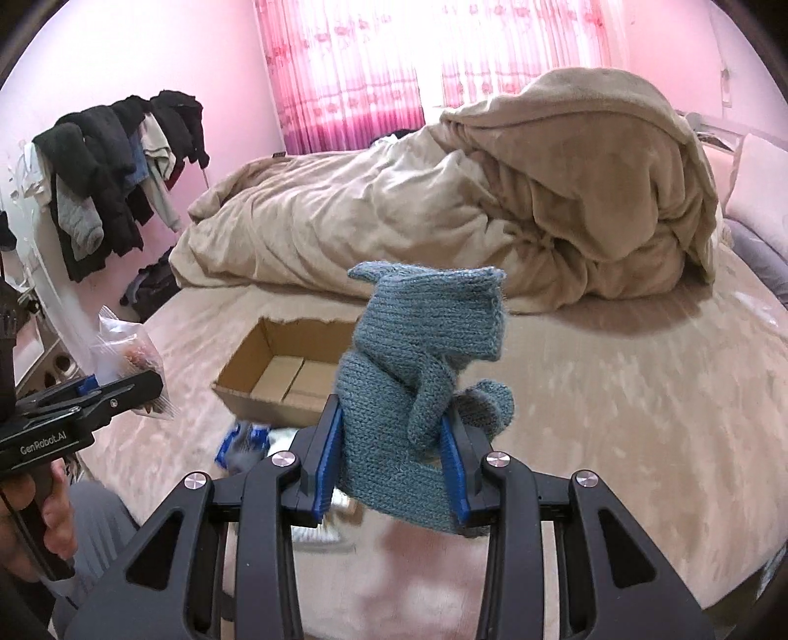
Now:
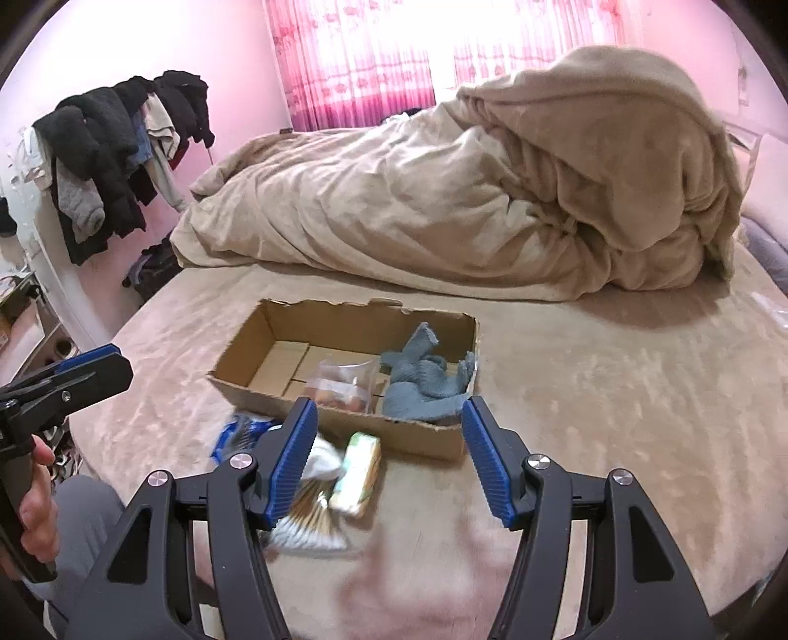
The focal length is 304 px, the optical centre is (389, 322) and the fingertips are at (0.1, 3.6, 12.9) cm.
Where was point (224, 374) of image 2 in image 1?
[229, 384]
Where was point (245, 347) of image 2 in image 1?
[245, 362]
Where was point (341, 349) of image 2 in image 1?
[333, 363]
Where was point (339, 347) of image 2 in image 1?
[332, 361]
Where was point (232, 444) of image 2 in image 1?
[233, 449]
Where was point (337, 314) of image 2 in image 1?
[329, 331]
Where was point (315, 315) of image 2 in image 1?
[310, 332]
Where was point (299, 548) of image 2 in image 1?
[297, 541]
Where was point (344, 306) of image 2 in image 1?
[336, 324]
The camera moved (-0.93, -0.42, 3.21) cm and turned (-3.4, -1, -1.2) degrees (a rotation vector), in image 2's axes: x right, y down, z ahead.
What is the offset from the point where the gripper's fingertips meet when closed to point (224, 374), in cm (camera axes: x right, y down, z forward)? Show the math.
Match in image 1: (229, 384)
Lens distortion: too large to triangulate
Depth by eye: about 29.0 cm
Right of the camera: about -17.8 cm
Down from the camera: about 5.6 cm
From the fingertips = (right, down, depth) - fingertips = (-17.8, 5.6, 29.0) - (0.1, 3.6, 12.9) = (-17.9, 2.0, 16.1) cm
Would the fingertips close on that exact spot? no
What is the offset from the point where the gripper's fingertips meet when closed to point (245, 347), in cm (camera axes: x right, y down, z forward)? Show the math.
Match in image 1: (245, 362)
Lens distortion: small
With the camera's turn undone = (245, 362) rotated by (3.4, 1, 1.2) degrees = (252, 341)
Parallax in x = 252 - 245 = 7 px, too small to triangulate
Depth by eye: about 32.5 cm
Right of the camera: about -16.7 cm
Down from the camera: about 2.9 cm
From the fingertips = (right, down, depth) - fingertips = (-16.7, 2.9, 32.5) - (0.1, 3.6, 12.9) = (-16.8, -0.7, 19.6) cm
Would the fingertips close on that exact spot? no
